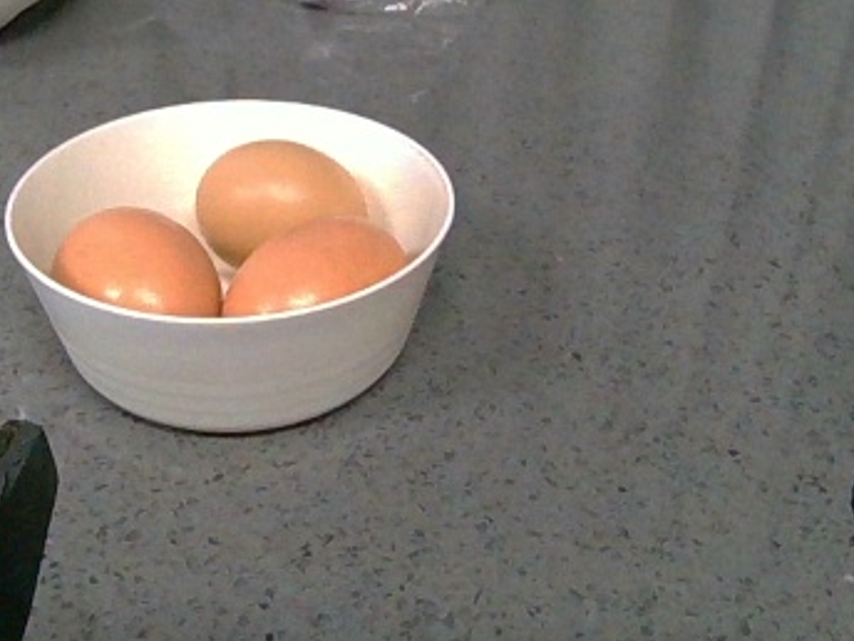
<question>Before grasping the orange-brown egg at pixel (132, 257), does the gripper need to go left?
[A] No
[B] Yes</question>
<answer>[B] Yes</answer>
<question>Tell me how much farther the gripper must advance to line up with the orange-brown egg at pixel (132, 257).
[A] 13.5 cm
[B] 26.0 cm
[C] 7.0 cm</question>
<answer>[A] 13.5 cm</answer>
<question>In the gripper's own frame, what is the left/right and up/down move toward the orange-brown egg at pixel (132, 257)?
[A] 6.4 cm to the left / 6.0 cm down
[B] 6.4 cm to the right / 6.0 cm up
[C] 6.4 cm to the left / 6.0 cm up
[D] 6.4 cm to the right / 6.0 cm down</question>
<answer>[A] 6.4 cm to the left / 6.0 cm down</answer>
